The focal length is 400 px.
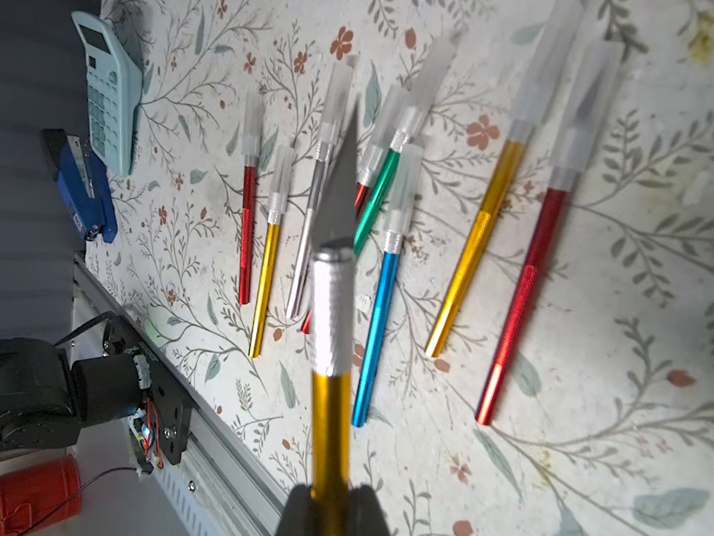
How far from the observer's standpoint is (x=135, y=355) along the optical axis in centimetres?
41.7

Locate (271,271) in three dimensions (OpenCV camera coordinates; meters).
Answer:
(-0.059, 0.003, 0.271)

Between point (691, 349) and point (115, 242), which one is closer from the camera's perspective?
point (691, 349)

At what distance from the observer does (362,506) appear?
82 millimetres

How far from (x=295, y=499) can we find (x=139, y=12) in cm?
50.1

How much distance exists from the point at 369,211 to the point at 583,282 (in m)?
0.103

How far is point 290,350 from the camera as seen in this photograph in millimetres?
265

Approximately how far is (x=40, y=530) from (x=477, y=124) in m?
0.818

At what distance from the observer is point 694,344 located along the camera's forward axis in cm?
13.3

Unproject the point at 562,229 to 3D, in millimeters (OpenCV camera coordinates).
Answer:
(78, -14, 159)

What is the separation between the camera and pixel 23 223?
55.2 cm

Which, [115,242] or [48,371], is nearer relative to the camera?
[48,371]

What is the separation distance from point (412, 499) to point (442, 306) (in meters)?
0.097

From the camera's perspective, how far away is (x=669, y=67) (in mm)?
137

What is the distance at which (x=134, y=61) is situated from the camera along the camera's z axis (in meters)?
0.433

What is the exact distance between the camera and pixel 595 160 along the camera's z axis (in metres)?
0.150

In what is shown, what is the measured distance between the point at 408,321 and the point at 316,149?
11.5 cm

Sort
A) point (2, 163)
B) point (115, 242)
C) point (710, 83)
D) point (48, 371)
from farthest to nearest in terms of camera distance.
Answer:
point (2, 163) → point (115, 242) → point (48, 371) → point (710, 83)

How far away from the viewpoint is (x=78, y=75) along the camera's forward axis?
54.7 centimetres

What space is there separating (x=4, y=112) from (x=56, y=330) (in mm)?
307

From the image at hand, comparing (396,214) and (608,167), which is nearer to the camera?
(608,167)

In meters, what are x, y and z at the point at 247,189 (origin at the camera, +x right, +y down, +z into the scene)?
(-0.078, -0.051, 0.282)

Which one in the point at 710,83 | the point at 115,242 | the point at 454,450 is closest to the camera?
the point at 710,83
